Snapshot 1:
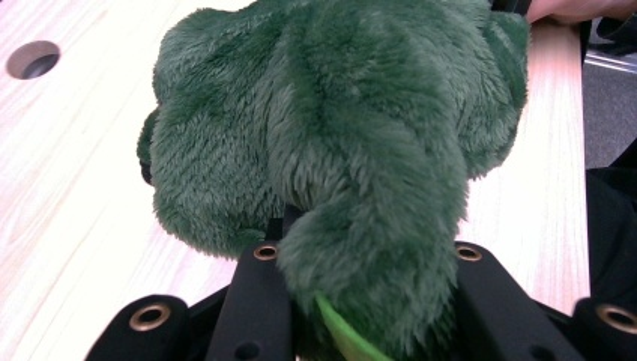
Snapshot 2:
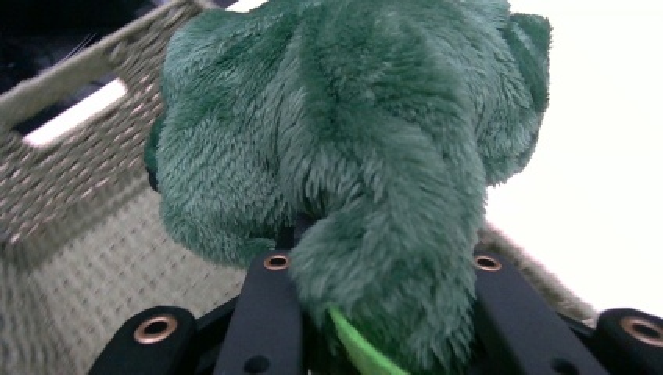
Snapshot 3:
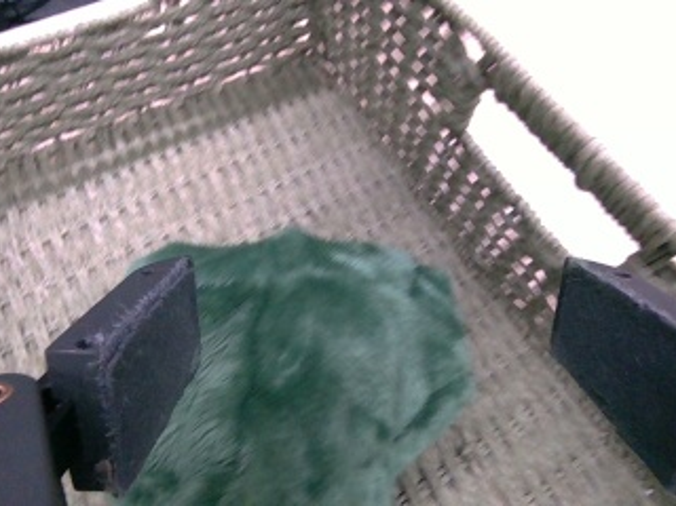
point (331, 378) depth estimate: 142 mm
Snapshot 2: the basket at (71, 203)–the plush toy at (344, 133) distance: 345 mm
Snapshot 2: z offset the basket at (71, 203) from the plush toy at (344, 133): 238 mm
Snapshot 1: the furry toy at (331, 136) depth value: 76 mm
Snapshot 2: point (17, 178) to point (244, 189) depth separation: 176 mm
